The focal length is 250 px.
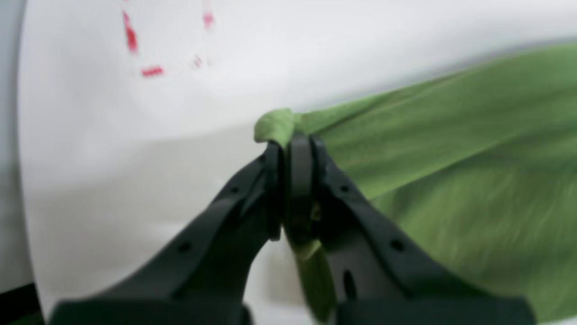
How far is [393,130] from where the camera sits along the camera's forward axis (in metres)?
0.169

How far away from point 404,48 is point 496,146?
9.4 cm

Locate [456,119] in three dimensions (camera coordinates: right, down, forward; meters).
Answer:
(0.109, -0.031, 0.163)

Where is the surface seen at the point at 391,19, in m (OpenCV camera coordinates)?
(0.075, -0.112, 0.187)

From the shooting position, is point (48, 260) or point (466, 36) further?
point (48, 260)

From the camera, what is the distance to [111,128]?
0.237m

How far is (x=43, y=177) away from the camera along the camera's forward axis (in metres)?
0.253

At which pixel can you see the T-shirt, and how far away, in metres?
(451,149), 0.165 metres

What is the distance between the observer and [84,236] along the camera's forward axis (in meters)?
0.239

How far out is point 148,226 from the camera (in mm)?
224

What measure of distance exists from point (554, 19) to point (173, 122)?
302 mm

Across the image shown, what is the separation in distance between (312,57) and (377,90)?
58mm

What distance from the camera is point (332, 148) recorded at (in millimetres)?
174

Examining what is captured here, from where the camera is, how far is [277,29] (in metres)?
0.204

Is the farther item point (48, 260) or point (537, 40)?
point (48, 260)

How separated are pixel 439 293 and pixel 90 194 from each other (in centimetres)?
29.8

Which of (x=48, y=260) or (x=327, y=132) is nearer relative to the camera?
(x=327, y=132)

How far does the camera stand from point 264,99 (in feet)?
0.671
